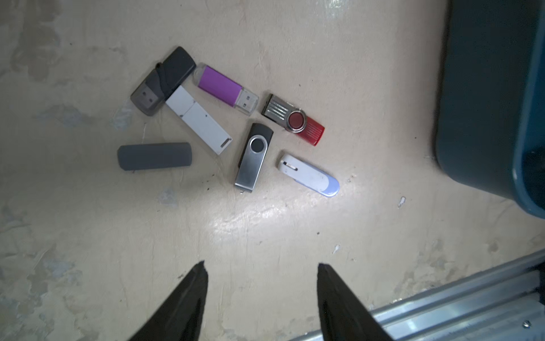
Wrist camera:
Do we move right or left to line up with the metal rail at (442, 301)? right
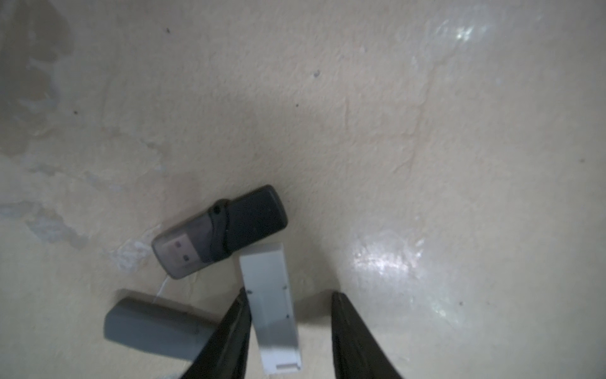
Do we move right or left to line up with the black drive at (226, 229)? left
